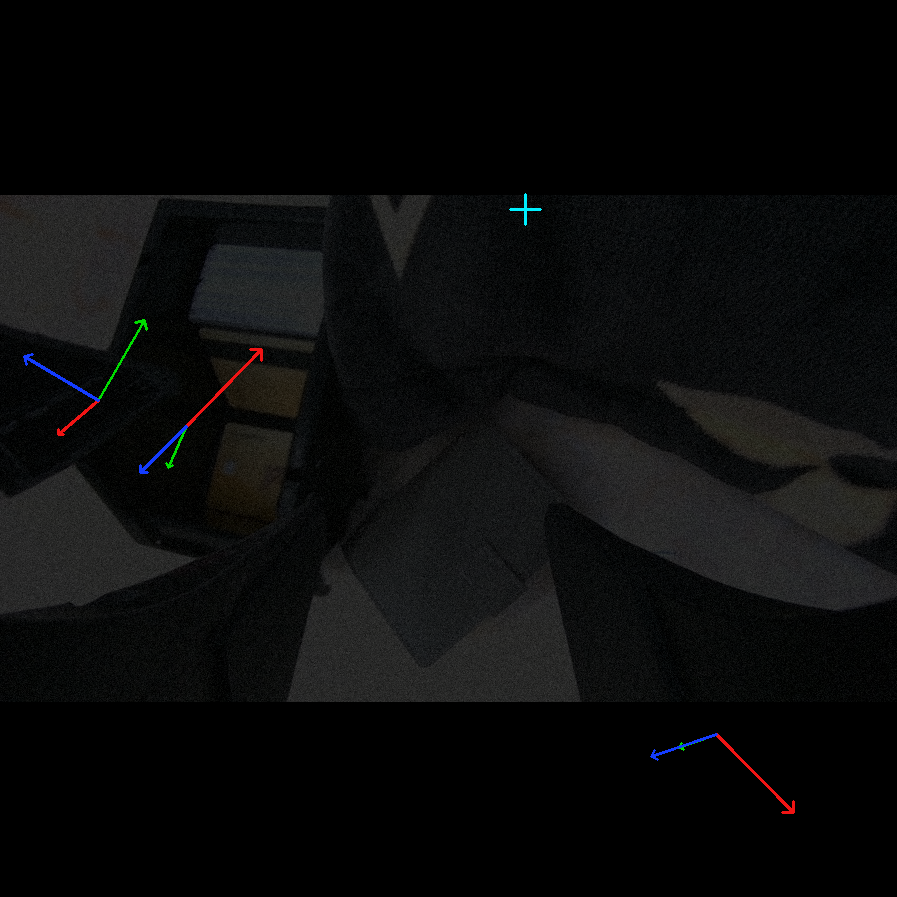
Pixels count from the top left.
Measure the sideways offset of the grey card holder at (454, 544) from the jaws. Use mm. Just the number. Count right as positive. 7
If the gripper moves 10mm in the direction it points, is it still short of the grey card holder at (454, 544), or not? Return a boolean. true
